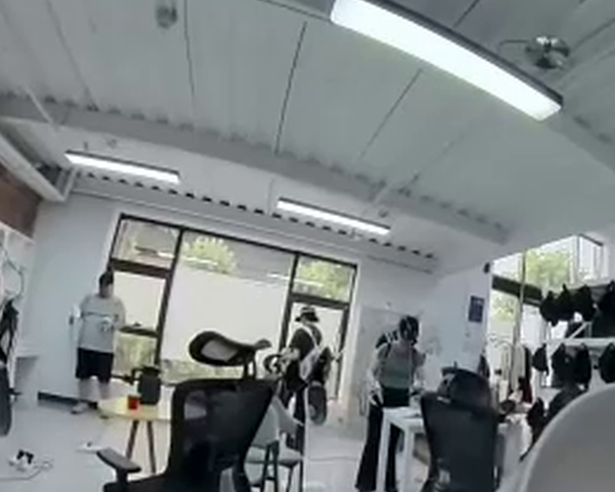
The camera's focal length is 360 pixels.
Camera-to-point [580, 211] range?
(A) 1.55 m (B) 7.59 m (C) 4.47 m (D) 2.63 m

D

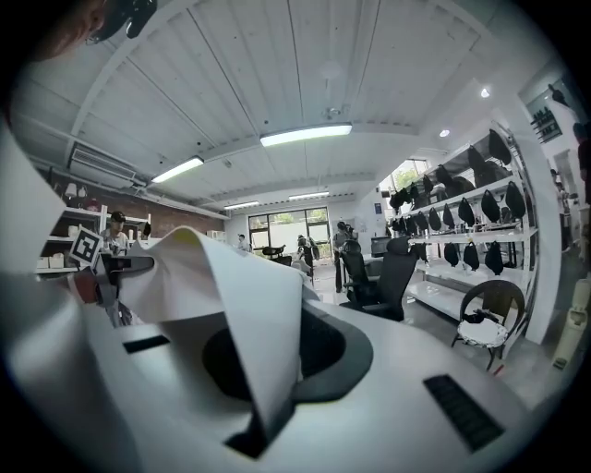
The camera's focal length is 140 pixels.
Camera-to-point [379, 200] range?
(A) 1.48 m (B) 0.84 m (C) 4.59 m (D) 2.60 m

C

